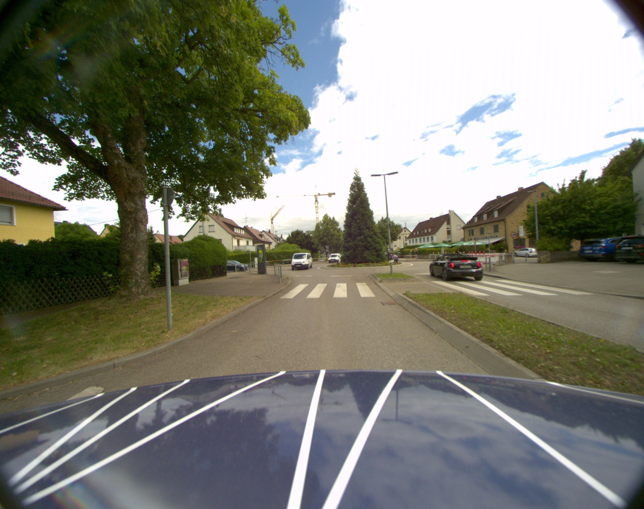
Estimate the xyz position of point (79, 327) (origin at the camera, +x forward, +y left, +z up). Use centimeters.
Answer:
(498, 536, -155)

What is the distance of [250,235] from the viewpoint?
53.6 meters

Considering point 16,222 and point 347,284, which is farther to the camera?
point 16,222

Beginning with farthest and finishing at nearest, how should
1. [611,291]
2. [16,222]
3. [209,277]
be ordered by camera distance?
[16,222] > [209,277] > [611,291]

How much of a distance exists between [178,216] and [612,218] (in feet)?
96.4

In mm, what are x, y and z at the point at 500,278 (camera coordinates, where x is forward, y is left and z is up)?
(11925, -9347, -1130)

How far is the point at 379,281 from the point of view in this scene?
39.2ft

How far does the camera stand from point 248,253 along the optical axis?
123 ft

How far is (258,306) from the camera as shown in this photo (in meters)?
7.70

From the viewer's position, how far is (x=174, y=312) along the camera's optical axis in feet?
20.8

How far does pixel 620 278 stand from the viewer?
987cm

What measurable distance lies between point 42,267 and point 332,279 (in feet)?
39.5

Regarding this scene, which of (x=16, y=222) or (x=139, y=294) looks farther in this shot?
(x=16, y=222)

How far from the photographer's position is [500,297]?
7.77 m

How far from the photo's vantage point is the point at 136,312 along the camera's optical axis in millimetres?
5973

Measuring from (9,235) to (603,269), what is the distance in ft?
128

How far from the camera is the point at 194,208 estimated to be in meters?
12.1

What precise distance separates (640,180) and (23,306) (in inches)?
1344

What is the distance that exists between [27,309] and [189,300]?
416cm

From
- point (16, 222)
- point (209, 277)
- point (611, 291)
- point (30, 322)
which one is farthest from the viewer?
point (16, 222)

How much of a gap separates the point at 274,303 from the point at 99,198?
32.6 feet

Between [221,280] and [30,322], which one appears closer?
[30,322]

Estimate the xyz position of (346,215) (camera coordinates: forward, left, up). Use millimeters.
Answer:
(29232, -2953, 5371)
